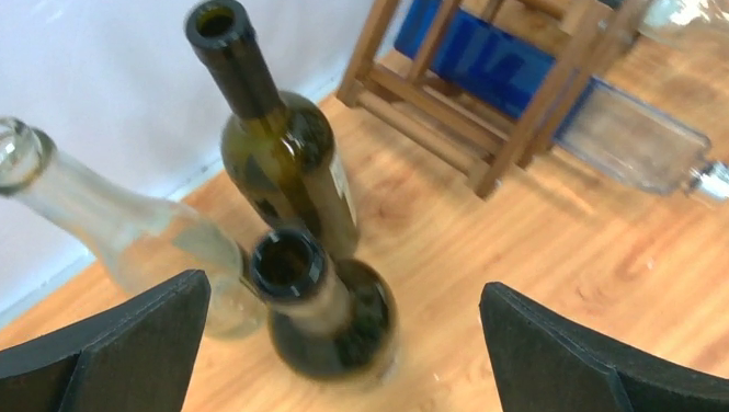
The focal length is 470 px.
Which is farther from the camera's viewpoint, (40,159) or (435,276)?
(435,276)

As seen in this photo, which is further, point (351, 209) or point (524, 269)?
point (524, 269)

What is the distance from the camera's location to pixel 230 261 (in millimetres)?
347

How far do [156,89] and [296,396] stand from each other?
302 mm

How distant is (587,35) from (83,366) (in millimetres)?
274

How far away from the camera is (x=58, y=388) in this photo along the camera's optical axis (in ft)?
0.232

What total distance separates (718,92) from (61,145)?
0.634 metres

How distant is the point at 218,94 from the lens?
472 mm

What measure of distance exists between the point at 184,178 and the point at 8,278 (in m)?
0.202

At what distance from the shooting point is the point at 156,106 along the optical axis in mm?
431

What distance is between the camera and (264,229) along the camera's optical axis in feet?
1.593

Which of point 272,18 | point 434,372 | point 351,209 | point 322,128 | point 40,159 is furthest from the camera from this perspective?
point 272,18

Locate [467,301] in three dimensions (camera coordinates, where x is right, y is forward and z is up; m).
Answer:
(0.095, 0.439, -0.089)

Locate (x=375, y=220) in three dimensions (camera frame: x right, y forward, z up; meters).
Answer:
(0.010, 0.479, -0.015)

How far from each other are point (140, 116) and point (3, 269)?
0.208 m

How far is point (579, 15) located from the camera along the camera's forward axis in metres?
0.256

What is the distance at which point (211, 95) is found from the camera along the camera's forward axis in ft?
1.527

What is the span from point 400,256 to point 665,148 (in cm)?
23.6

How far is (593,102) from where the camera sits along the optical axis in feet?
1.300

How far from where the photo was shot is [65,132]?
0.384 metres

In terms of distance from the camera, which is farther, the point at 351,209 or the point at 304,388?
the point at 304,388

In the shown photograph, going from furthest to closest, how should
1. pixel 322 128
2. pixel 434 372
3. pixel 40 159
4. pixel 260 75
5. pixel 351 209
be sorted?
1. pixel 434 372
2. pixel 351 209
3. pixel 322 128
4. pixel 260 75
5. pixel 40 159

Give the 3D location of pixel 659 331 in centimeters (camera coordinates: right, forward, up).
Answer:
(25.7, 41.5, -11.0)
